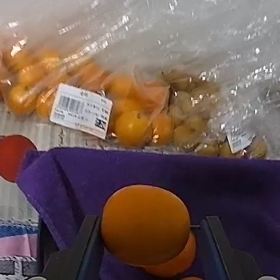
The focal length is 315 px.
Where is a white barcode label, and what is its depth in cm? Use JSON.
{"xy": [83, 111], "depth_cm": 27.9}
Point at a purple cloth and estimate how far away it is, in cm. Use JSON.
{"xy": [259, 199], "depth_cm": 28.8}
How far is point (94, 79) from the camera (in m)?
0.280
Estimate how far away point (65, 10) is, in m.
0.237
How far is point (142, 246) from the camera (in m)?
0.105
